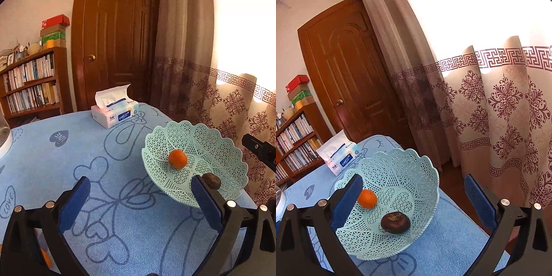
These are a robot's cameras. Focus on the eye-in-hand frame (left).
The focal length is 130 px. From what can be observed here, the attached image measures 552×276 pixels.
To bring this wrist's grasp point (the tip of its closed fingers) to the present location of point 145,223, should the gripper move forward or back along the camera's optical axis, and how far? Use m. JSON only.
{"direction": "forward", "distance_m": 0.039}

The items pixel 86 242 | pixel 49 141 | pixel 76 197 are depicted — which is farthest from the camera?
pixel 49 141

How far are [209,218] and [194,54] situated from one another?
942 mm

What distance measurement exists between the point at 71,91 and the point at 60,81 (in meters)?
0.238

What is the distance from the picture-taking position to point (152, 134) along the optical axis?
26.7 centimetres

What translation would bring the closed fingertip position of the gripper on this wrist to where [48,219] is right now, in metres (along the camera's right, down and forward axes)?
(-0.053, 0.009, -0.080)

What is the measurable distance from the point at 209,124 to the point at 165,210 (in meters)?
0.596

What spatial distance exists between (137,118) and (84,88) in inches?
40.61

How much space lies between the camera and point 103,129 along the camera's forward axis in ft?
1.200

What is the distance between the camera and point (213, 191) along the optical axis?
0.077 m

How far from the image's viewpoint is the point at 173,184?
0.230m

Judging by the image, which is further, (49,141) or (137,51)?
(137,51)

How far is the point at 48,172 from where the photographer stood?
229mm

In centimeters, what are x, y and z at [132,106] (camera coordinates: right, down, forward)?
(-1.6, -9.9, 40.2)

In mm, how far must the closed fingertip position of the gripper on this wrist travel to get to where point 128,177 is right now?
120

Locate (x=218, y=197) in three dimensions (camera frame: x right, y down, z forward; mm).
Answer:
(55, 41, 71)

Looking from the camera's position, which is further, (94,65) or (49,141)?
(94,65)

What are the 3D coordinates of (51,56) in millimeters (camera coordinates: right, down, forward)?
(-759, -711, 779)

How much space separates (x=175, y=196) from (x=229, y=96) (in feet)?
2.024

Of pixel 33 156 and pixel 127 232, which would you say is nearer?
pixel 127 232

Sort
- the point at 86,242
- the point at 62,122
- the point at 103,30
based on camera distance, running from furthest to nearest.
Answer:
the point at 103,30 → the point at 62,122 → the point at 86,242

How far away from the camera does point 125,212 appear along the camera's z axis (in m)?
0.183

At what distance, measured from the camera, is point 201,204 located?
3.24 inches

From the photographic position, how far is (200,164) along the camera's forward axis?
0.868ft

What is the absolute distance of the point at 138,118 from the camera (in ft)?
1.372

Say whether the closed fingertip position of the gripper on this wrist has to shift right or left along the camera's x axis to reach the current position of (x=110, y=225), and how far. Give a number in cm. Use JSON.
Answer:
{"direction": "left", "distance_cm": 4.4}

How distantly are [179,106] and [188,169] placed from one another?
78.5 cm
